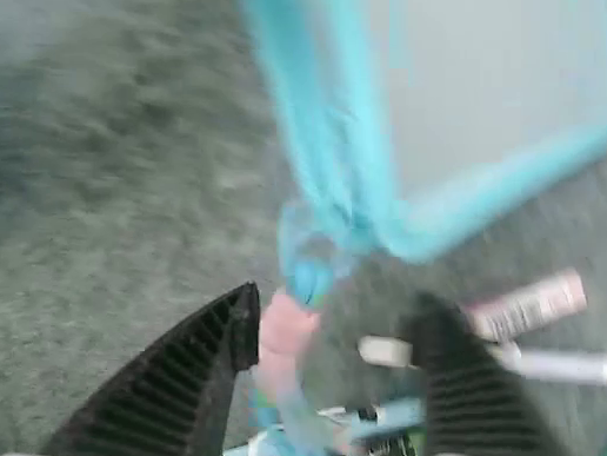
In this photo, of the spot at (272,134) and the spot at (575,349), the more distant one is the spot at (575,349).
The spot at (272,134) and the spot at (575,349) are 0.193 m apart.
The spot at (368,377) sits 0.255 m from the camera.
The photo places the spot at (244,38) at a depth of 0.237 m.
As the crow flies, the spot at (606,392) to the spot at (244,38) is 0.260 m.
